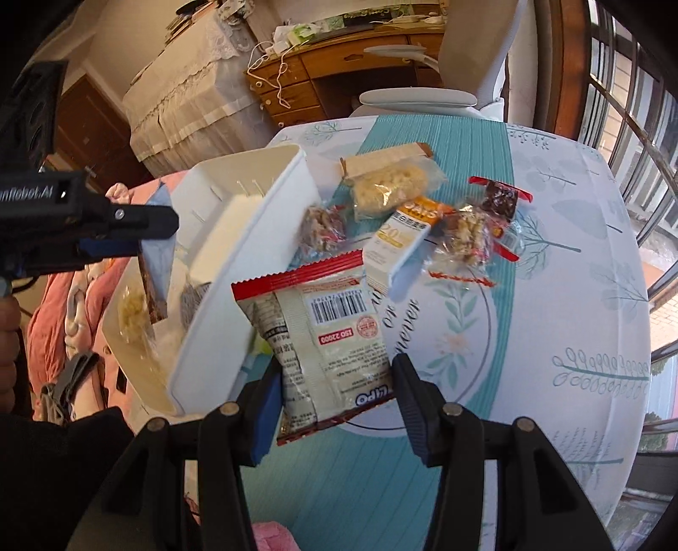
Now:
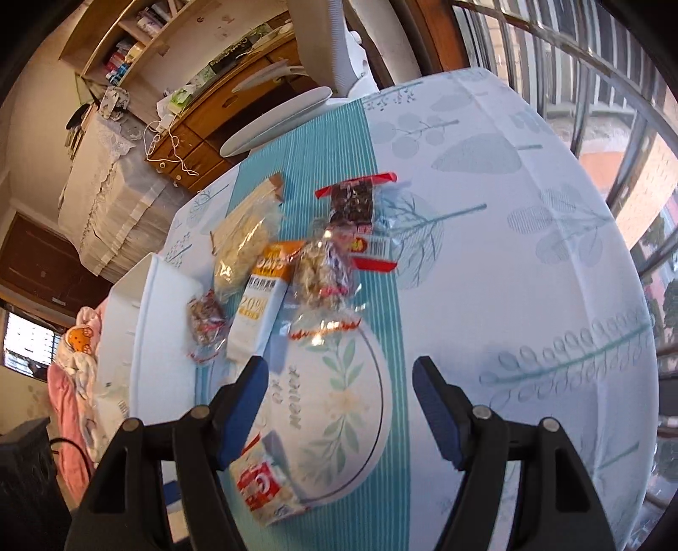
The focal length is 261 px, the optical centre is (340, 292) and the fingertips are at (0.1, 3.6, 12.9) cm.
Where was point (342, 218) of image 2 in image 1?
[490, 206]
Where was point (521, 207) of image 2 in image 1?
[599, 264]
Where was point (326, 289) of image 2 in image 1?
[477, 250]
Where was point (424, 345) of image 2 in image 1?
[524, 322]
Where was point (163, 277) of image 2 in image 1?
[300, 172]
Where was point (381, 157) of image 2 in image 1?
[517, 178]
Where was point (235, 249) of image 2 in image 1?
[394, 183]
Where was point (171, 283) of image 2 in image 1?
[303, 182]
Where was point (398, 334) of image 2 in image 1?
[509, 309]
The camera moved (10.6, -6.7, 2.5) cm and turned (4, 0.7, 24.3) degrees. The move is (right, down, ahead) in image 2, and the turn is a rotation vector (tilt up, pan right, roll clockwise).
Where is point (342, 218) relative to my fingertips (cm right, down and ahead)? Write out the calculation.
Same point in image 1: (490, 206)
Lens distortion: too large to triangulate
Estimated depth: about 21.3 cm
Right of the camera: about 0.2 cm
Down from the camera: about -6.2 cm
From the fingertips = (right, down, depth) - fingertips = (0.2, -6.2, 21.3) - (0.1, 3.6, 12.9) = (0.1, -9.8, 8.4) cm
Between the fingers? no
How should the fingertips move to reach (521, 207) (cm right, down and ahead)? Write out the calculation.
Same point in image 1: (599, 264)
Lens distortion: too large to triangulate
Estimated depth: about 16.1 cm
Right of the camera: about 14.3 cm
Down from the camera: about -6.7 cm
From the fingertips = (right, down, depth) - fingertips = (14.3, -6.7, 16.1) - (0.1, 3.6, 12.9) = (14.2, -10.3, 3.2) cm
Between the fingers? no
